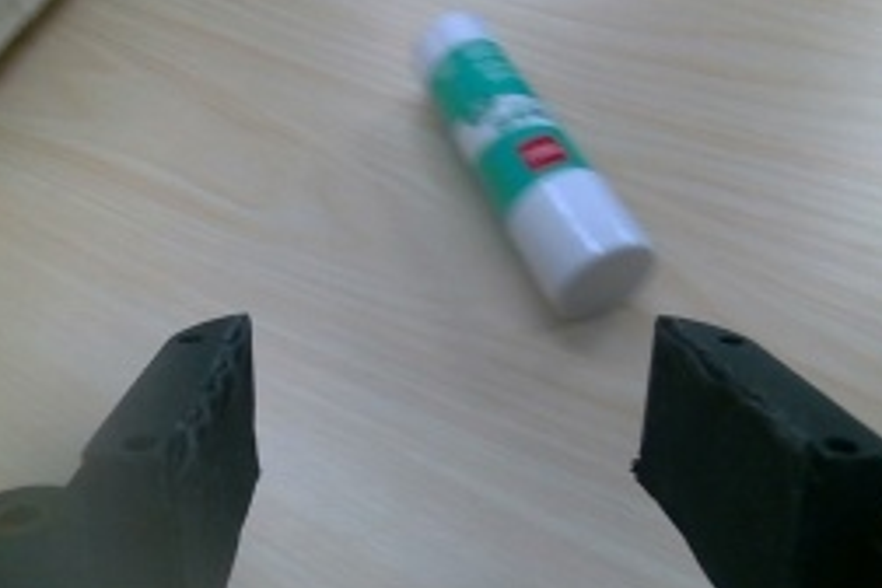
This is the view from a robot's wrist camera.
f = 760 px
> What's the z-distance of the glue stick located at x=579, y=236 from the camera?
16.9 cm.
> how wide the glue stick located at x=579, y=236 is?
2.3 cm.
